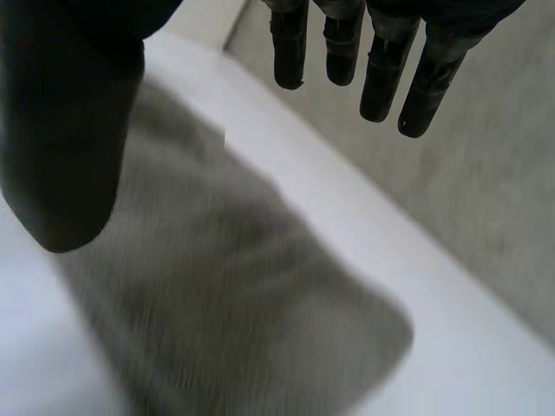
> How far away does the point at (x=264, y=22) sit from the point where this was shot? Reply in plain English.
The point at (x=264, y=22) appears at a camera distance of 82.7 cm.
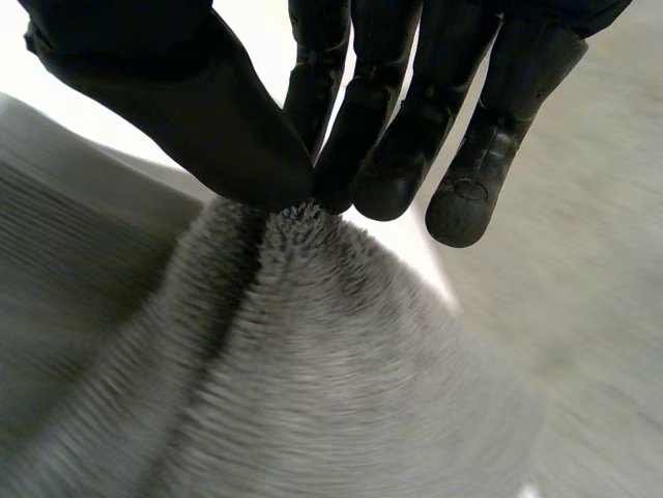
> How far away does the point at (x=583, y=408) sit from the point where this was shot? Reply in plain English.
The point at (x=583, y=408) appears at a camera distance of 53.8 cm.
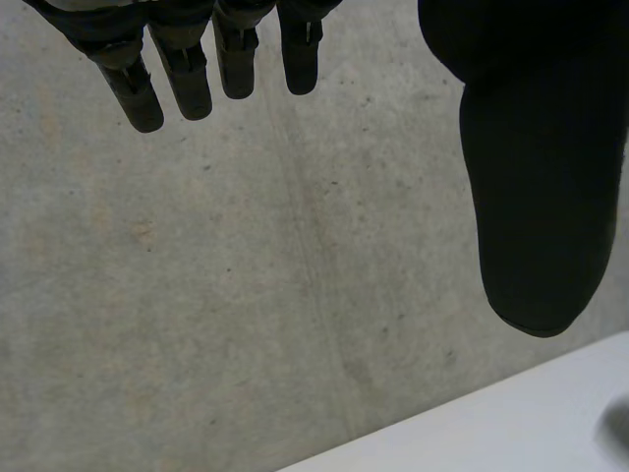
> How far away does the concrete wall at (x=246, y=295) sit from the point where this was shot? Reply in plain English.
The concrete wall at (x=246, y=295) appears at a camera distance of 61.5 cm.
